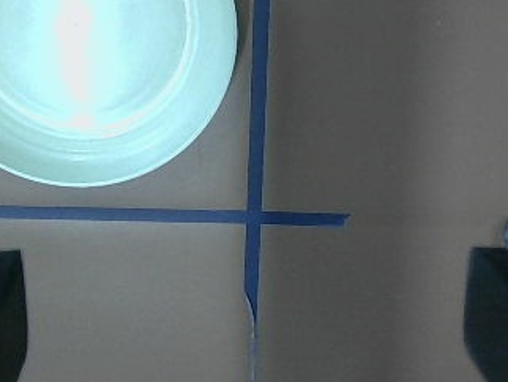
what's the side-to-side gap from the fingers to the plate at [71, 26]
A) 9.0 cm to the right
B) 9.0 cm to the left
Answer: B
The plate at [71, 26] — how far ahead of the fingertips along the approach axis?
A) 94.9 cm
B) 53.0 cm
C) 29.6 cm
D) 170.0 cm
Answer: C
